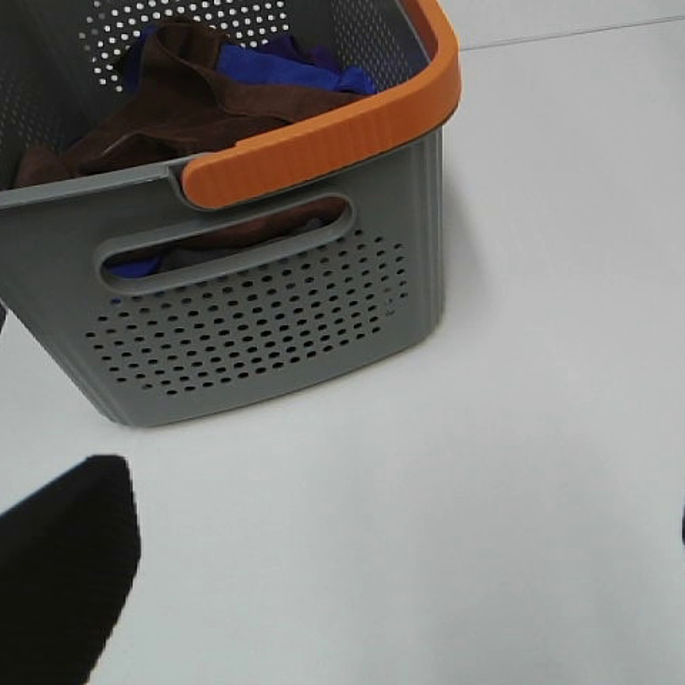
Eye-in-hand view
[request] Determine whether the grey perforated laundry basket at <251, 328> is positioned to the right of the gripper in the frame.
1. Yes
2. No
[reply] 2
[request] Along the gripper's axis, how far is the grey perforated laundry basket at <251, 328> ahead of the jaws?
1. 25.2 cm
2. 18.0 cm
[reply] 1
